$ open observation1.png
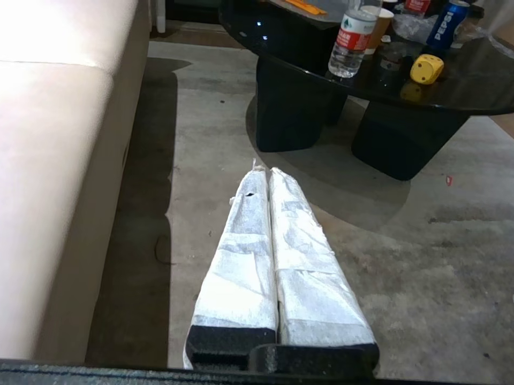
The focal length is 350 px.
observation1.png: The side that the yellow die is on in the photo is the right.
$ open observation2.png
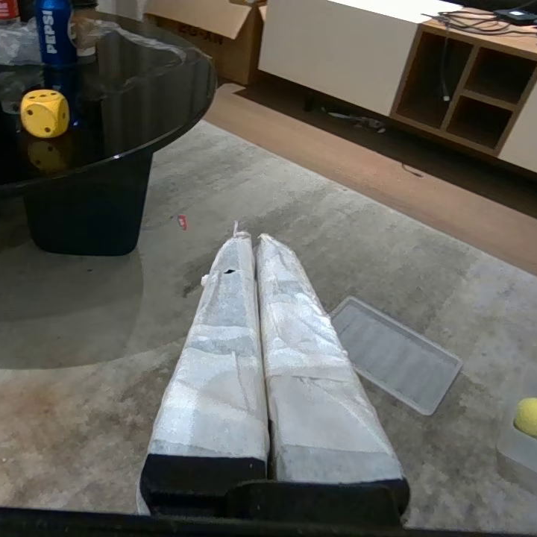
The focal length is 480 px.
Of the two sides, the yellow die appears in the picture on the left.
